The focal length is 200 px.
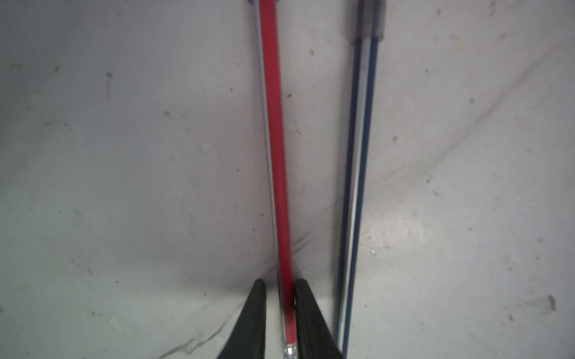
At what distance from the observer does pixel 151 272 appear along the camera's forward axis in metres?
0.099

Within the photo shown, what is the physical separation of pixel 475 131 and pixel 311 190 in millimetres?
64

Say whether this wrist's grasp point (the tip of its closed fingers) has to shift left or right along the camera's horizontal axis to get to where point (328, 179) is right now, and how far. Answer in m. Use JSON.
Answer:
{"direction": "right", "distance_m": 0.018}

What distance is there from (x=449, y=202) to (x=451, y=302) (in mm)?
49

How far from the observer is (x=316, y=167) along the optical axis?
0.267ft

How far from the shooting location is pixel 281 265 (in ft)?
0.295

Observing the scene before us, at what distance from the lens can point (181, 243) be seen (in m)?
0.094

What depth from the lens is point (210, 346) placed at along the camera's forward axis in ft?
0.360

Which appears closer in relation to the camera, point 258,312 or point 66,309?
point 258,312

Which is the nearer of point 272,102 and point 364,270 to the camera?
point 272,102

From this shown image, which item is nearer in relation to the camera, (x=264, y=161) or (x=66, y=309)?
(x=264, y=161)

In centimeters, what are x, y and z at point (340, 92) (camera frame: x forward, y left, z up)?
(7.4, -2.1, 2.9)

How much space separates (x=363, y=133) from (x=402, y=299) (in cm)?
7.8

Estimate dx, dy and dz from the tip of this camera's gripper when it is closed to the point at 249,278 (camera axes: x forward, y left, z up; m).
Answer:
(0.002, 0.016, 0.005)

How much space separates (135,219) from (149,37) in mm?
71

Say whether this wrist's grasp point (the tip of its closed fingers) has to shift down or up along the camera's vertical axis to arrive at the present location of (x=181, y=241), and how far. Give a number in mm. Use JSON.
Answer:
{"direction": "up", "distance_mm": 22}

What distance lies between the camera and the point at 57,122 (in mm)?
82

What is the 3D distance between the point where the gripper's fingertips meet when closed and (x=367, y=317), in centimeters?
4.4

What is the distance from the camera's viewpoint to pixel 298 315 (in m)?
0.083

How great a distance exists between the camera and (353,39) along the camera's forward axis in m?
0.069

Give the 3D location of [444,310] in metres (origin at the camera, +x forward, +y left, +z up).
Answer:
(0.097, -0.078, -0.060)

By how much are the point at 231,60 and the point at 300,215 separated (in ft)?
0.205

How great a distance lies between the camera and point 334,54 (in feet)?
0.232

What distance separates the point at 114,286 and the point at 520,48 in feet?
0.635

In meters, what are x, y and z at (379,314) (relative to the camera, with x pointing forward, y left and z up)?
(0.099, -0.047, -0.063)
